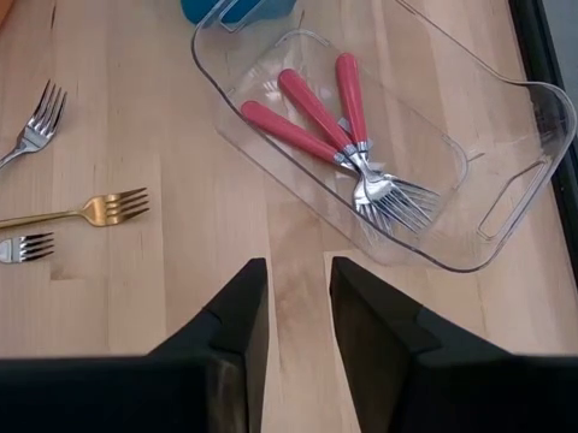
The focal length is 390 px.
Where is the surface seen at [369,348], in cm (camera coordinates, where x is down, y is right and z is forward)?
(2.6, 1.6, 7.9)

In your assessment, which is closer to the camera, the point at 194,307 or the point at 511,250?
the point at 194,307

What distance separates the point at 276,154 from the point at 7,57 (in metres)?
0.266

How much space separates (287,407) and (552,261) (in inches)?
11.20

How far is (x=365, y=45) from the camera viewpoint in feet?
1.341

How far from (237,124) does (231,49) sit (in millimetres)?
80

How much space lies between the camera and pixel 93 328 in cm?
30.6

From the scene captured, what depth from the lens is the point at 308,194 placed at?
0.364 meters

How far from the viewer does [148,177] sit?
1.118 feet

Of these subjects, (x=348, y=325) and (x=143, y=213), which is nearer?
(x=348, y=325)

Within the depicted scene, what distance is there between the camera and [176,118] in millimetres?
357

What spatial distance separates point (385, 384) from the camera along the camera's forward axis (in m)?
0.072

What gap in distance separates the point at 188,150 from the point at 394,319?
31.2cm

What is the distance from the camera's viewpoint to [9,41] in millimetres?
343

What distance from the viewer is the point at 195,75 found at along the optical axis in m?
0.369

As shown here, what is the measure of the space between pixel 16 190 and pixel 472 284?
41.6 centimetres

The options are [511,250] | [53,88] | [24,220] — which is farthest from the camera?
[511,250]

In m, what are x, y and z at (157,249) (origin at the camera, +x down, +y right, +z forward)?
(0.029, -0.114, 0.329)

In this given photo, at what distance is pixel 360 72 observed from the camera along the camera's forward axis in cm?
40.0

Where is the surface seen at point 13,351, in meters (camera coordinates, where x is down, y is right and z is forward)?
(0.109, -0.220, 0.292)

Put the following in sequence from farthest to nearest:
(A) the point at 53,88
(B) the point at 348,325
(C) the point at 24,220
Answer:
(A) the point at 53,88, (C) the point at 24,220, (B) the point at 348,325

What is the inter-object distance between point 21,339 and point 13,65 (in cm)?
24.7

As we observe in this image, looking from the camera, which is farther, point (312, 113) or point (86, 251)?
point (312, 113)
